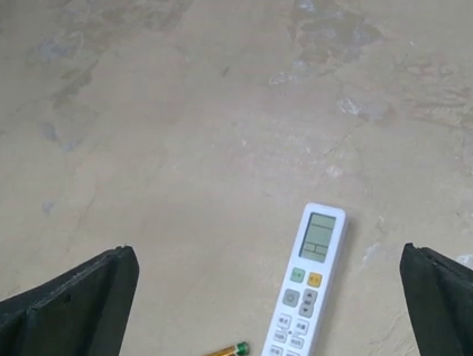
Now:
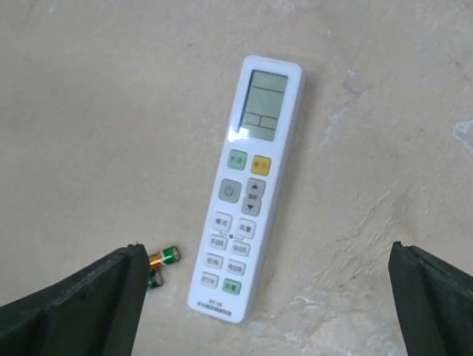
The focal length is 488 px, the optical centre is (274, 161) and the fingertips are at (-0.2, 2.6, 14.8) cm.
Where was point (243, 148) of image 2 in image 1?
[302, 267]
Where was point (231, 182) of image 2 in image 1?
[292, 291]
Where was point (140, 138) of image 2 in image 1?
[227, 259]
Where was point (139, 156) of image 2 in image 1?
[225, 272]
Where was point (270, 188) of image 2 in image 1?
[320, 297]
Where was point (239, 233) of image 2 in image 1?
[296, 330]
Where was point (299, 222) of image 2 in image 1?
[342, 328]
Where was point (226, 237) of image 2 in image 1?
[286, 333]
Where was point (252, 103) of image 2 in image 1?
[310, 236]
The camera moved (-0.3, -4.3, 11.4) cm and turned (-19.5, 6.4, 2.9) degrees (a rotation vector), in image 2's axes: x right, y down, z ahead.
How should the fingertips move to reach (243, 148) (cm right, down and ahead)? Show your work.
Match in image 1: (302, 267)
Lens distortion: small
With the camera's turn undone = (302, 267) rotated by (19.5, -6.4, -2.9) degrees = (248, 99)
Parallax in y = 99 - 148 = -49 px
Pixels from centre = 99 - 161 = -62 px
Depth = (focal length × move down - pixels from centre × move ahead) / parallax = (488 × (-4.3) - (-62) × 11.4) / (-49) = (-2098.4 - (-706.8)) / (-49) = -1391.6 / (-49) = 28.4 cm
Right of the camera = (x - centre x) × depth / focal length = (243 - 274) × 28.4 / 488 = -1.8 cm
Down from the camera = (y - centre y) × depth / focal length = (148 - 161) × 28.4 / 488 = -0.8 cm
From the fingertips = (right, down, depth) - fingertips = (-1.8, -0.8, 28.4) - (-0.2, 2.6, 14.8) = (-1.6, -3.4, 13.6) cm
If I closed now, would that point be between the fingertips? no
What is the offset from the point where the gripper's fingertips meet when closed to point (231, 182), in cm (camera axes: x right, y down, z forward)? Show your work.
Match in image 1: (292, 291)
Lens distortion: small
With the camera's turn undone = (292, 291) rotated by (19.5, -6.4, -2.9) degrees = (239, 122)
Parallax in y = 122 - 182 = -60 px
Pixels from centre = 122 - 161 = -39 px
Depth = (focal length × move down - pixels from centre × move ahead) / parallax = (488 × (-4.3) - (-39) × 11.4) / (-60) = (-2098.4 - (-444.6)) / (-60) = -1653.8 / (-60) = 27.6 cm
Right of the camera = (x - centre x) × depth / focal length = (231 - 274) × 27.6 / 488 = -2.4 cm
Down from the camera = (y - centre y) × depth / focal length = (182 - 161) × 27.6 / 488 = 1.2 cm
From the fingertips = (right, down, depth) - fingertips = (-2.4, 1.2, 27.6) - (-0.2, 2.6, 14.8) = (-2.2, -1.4, 12.8) cm
If I closed now, would that point be between the fingertips? no
